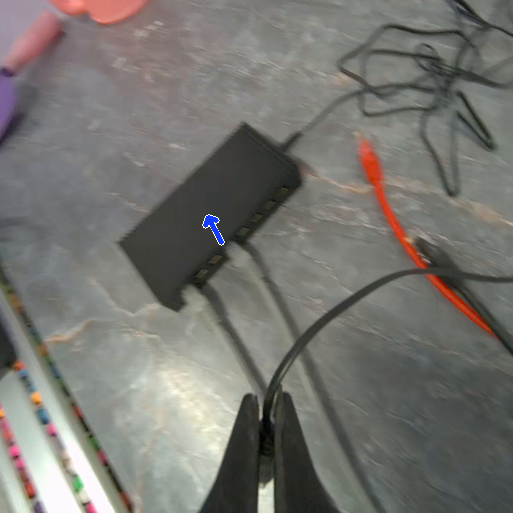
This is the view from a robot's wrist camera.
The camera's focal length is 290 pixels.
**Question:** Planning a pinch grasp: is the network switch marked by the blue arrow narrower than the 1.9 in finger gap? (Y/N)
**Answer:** N

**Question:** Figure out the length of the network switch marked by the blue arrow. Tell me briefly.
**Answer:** Maybe 5.4 in.

